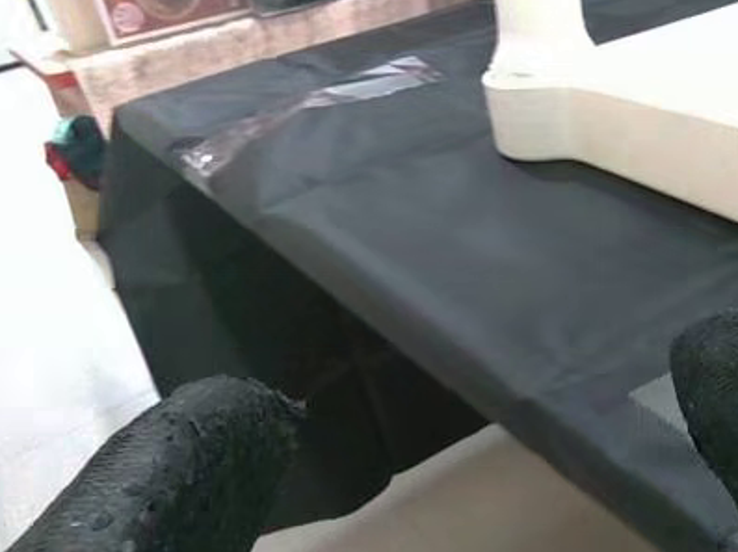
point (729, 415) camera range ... 8 cm
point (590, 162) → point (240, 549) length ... 27 cm
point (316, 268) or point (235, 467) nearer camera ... Point (235, 467)
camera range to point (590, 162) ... 32 cm
